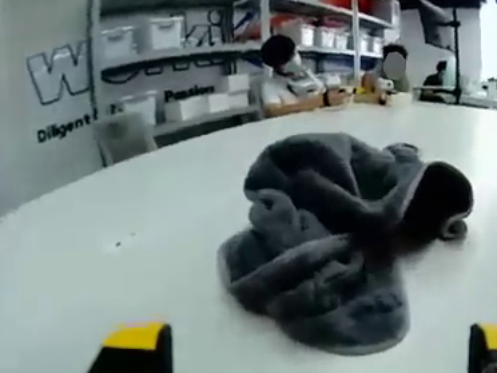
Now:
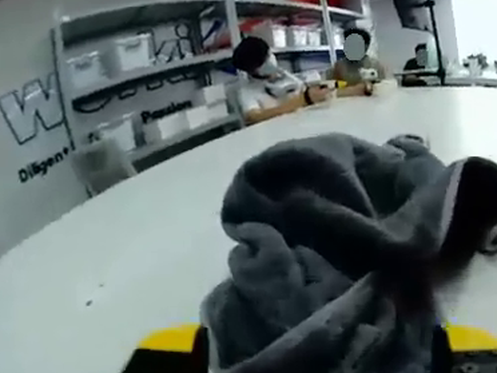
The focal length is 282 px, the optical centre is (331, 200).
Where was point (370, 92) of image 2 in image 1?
[384, 102]
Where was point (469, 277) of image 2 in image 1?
[428, 254]
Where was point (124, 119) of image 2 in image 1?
[148, 95]
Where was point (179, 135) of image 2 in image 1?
[199, 118]
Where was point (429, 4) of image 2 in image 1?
[454, 24]
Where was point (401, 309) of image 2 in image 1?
[368, 262]
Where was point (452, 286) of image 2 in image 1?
[413, 258]
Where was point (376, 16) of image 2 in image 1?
[404, 28]
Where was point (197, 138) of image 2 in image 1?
[216, 123]
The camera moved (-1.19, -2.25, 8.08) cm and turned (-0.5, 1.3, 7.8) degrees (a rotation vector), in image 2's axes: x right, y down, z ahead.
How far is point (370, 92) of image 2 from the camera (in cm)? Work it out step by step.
Match in image 1: (384, 102)
Lens distortion: too large to triangulate
Depth by eye ≈ 138.7 cm
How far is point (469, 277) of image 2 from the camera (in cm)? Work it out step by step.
Match in image 1: (428, 254)
Lens distortion: too large to triangulate
Depth by eye ≈ 20.9 cm
